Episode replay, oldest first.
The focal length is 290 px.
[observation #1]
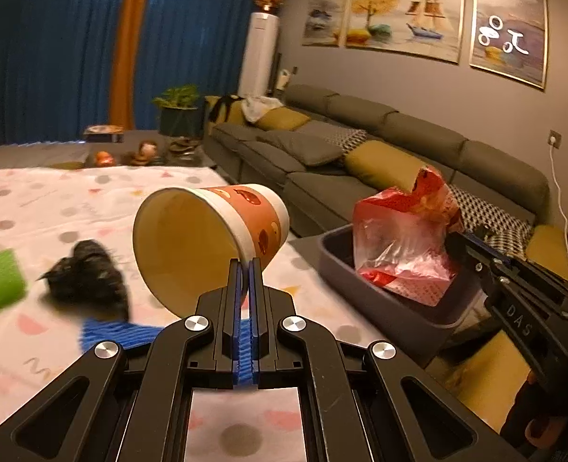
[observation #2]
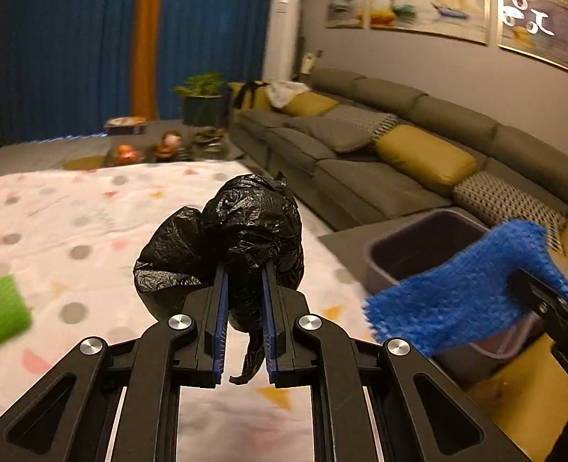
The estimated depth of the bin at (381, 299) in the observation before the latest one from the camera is 1 foot.
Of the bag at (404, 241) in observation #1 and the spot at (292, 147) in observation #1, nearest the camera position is the bag at (404, 241) in observation #1.
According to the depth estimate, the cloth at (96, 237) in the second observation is 1 foot from the camera.
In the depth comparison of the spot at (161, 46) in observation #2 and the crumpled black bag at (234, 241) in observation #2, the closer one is the crumpled black bag at (234, 241) in observation #2.
